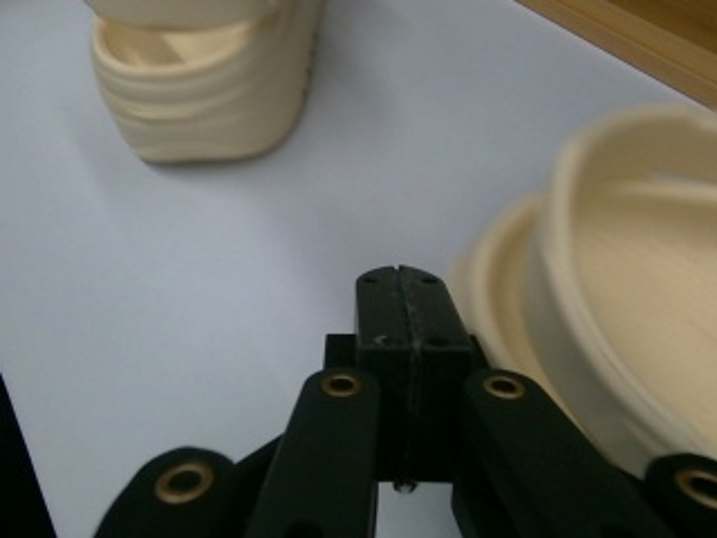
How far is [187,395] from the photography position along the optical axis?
0.162m

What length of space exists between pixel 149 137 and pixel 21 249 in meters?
0.072

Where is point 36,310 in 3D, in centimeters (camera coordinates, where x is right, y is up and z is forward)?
(-12.5, -1.6, 18.4)

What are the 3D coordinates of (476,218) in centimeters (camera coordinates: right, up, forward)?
(4.6, 2.0, 19.3)

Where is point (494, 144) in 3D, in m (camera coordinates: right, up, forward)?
(0.059, 0.054, 0.214)

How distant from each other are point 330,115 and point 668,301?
15.9cm

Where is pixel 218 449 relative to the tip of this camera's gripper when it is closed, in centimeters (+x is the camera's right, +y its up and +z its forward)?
(-5.0, -4.9, 4.0)

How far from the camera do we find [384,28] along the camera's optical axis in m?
0.264

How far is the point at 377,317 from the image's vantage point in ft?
0.290

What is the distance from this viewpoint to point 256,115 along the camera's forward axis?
206mm

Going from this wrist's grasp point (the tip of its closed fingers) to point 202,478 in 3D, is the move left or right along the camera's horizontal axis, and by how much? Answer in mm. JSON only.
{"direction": "left", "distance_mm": 24}

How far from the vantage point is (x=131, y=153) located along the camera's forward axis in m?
0.228

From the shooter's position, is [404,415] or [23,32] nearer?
[404,415]

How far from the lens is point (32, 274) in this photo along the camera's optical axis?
0.194 meters

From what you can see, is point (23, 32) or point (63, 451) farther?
point (23, 32)

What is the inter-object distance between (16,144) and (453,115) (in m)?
0.216

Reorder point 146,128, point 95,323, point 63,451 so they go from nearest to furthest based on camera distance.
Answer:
point 63,451 < point 95,323 < point 146,128

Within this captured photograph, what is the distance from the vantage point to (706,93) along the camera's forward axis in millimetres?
216

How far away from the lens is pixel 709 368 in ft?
0.504

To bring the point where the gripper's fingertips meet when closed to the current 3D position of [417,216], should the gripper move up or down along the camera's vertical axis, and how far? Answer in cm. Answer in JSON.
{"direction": "up", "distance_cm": 3.0}

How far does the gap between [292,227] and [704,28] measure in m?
0.224

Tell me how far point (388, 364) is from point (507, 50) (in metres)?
0.221

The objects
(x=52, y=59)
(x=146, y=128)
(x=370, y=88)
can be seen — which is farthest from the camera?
(x=52, y=59)

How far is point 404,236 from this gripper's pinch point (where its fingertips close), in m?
0.082

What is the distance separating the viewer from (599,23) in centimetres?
24.3

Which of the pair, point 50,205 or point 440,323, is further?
point 50,205

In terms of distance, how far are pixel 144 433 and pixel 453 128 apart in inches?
6.89
